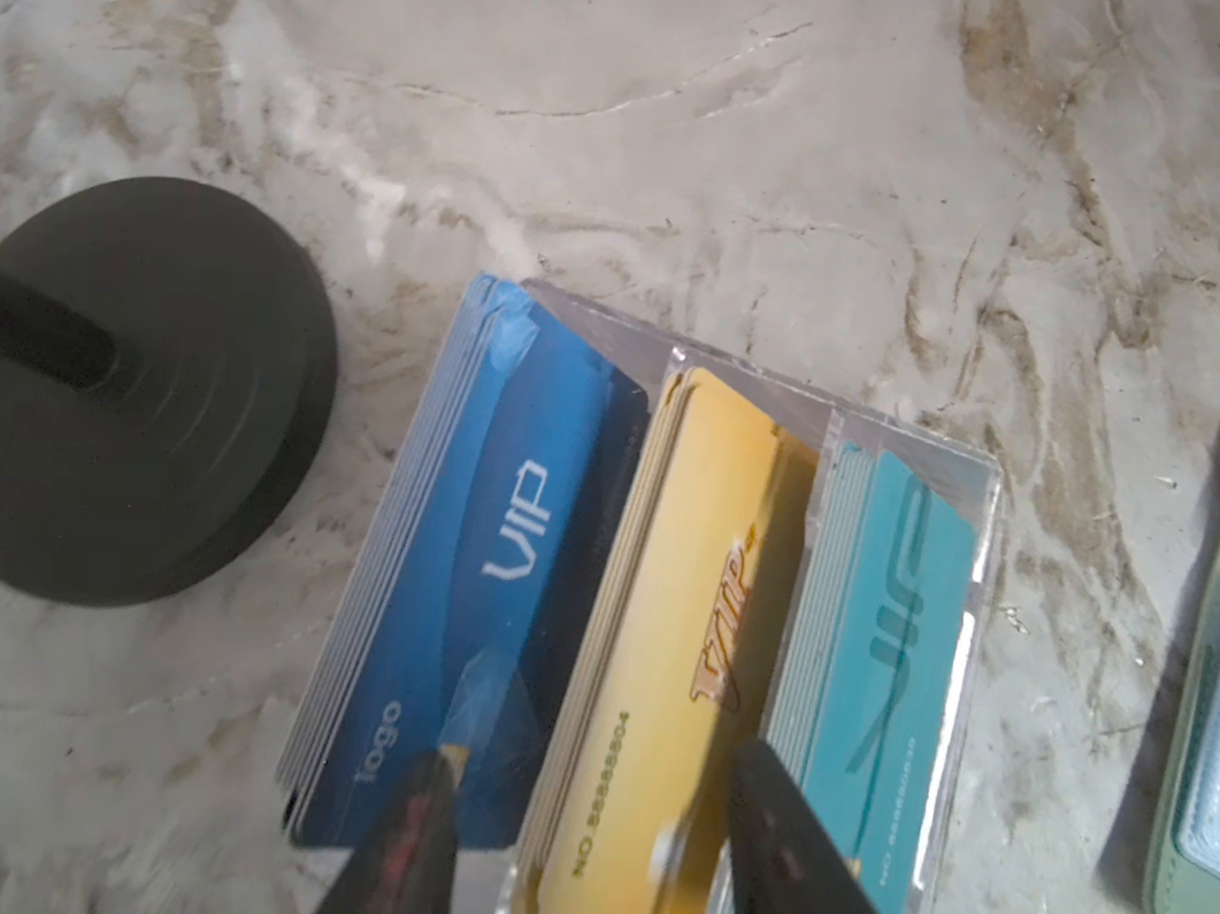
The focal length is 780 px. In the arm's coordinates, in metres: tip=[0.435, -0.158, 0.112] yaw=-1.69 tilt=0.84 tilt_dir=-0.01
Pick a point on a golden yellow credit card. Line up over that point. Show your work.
Golden yellow credit card: at (638, 839)
Going straight down, the gripper lands at: (609, 772)
Error right in the image ≈ 0.004 m
Error up in the image ≈ -0.011 m
Image right, in the arm's axes = (cos(yaw), sin(yaw)) = (cos(-1.69), sin(-1.69)) = (-0.119, -0.993)
Image up, in the arm's axes = (-sin(yaw), cos(yaw)) = (0.993, -0.119)
Move = error right · image right + error up · image up = 0.004 · (-0.119, -0.993) + (-0.011) · (0.993, -0.119) = (-0.011, -0.003) m
New position = tip + move = (0.435, -0.158) + (-0.011, -0.003) = (0.424, -0.161) m
Length of the move = √((-0.011)² + (-0.003)²) = 0.011 m
Lined up before moving (within 0.02 m)? 0.011 < 0.02, so yes
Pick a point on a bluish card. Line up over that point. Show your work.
Bluish card: at (469, 657)
Going straight down, the gripper lands at: (609, 772)
Error right in the image ≈ -0.024 m
Error up in the image ≈ 0.017 m
Image right, in the arm's axes = (cos(yaw), sin(yaw)) = (cos(-1.69), sin(-1.69)) = (-0.119, -0.993)
Image up, in the arm's axes = (-sin(yaw), cos(yaw)) = (0.993, -0.119)
Move = error right · image right + error up · image up = -0.024 · (-0.119, -0.993) + 0.017 · (0.993, -0.119) = (0.020, 0.022) m
New position = tip + move = (0.435, -0.158) + (0.020, 0.022) = (0.455, -0.136) m
Length of the move = √(0.020² + 0.022²) = 0.030 m
Lined up before moving (within 0.02 m)? 0.030 ≥ 0.02, so no
